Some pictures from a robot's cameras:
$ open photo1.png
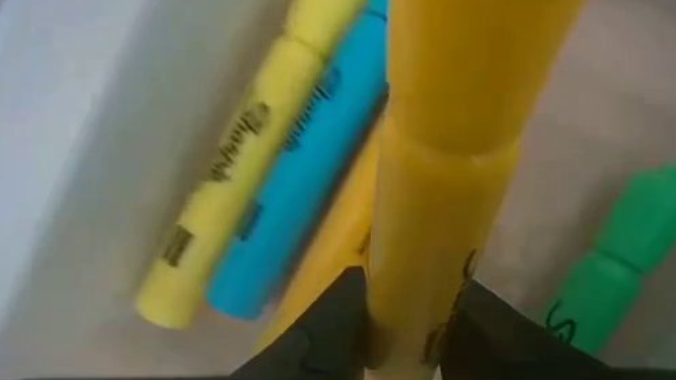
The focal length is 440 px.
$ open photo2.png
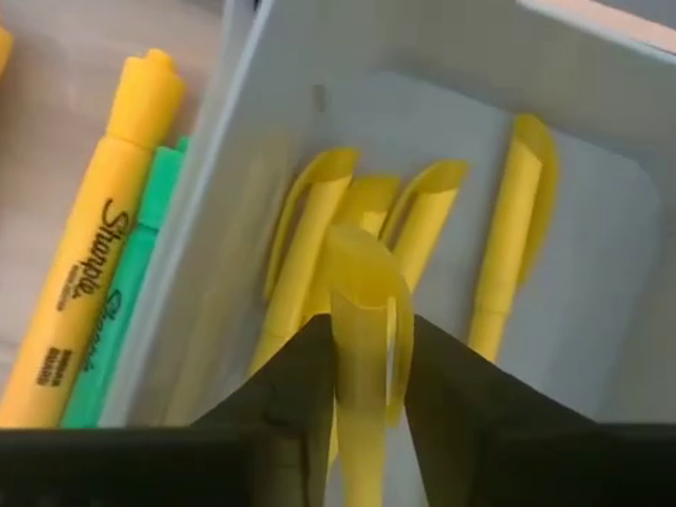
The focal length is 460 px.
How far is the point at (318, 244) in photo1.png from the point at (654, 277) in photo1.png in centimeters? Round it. Estimated: 10 centimetres.
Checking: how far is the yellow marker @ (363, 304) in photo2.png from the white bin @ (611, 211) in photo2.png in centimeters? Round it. Roughly 10 centimetres.
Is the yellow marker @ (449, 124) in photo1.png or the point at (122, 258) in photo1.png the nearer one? the yellow marker @ (449, 124) in photo1.png
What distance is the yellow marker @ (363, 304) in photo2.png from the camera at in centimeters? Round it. About 10 centimetres.
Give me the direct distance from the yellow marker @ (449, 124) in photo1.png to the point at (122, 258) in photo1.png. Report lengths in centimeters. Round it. The distance is about 14 centimetres.
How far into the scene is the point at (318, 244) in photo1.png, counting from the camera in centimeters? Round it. It's roughly 13 centimetres from the lens.
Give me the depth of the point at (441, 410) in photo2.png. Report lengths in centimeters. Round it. Maybe 8 centimetres.
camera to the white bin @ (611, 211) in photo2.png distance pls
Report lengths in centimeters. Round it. It's about 15 centimetres away.
